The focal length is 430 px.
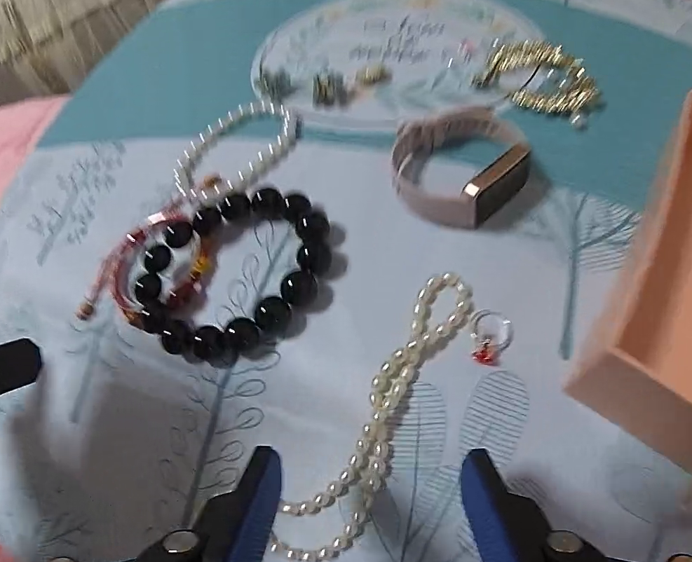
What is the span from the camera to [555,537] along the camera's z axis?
6.7 centimetres

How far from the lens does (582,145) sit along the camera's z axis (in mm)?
199

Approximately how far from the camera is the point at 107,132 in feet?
0.966

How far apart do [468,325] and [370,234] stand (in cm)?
6.1

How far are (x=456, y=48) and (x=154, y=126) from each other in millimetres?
214

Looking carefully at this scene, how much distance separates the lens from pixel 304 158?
8.86 inches

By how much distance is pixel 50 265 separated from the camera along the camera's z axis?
9.42 inches

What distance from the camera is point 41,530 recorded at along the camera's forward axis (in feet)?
0.518

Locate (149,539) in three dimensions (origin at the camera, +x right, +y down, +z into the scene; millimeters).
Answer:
(-88, 108, 148)

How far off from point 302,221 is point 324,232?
0.036 feet

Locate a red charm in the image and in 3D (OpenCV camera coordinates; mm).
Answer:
[490,338], at (56, 22, 161)

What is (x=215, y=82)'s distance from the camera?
0.286m

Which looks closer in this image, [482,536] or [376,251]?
[482,536]

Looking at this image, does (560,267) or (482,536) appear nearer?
(482,536)

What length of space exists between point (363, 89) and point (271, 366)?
6.83 inches

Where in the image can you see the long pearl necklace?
(385, 405)

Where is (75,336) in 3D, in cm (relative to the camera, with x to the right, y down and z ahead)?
(-15.3, 2.4, 20.6)

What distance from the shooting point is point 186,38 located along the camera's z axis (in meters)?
0.344
